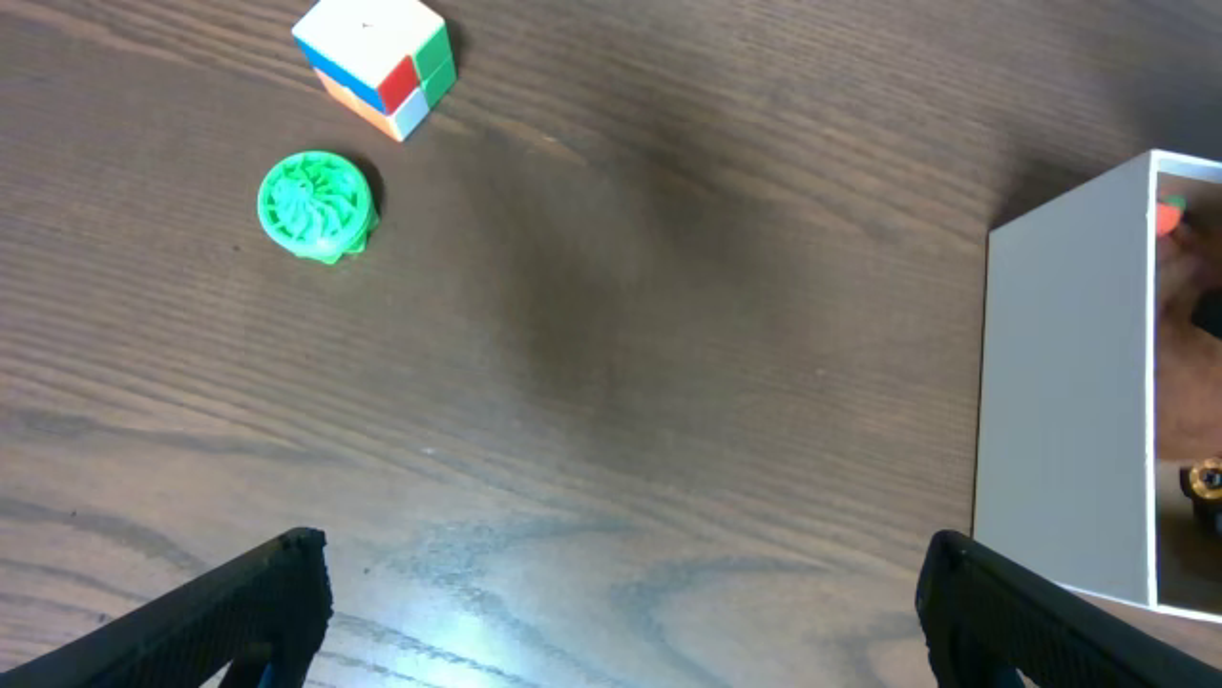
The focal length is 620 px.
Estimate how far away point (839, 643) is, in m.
0.309
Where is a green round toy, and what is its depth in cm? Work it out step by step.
Pixel: (316, 197)
Opposite edges: (264, 179), (370, 232)
Span in the image = sqrt((370 - 264)^2 + (232 - 179)^2) = 119 px
Real span ≈ 5.5 cm
Depth = focal length * real span / span in the image = 620 * 5.5 / 119 = 28.7 cm
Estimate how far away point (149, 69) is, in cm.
32.5
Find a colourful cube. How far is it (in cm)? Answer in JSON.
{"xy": [375, 41], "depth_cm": 28.5}
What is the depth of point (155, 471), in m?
0.291
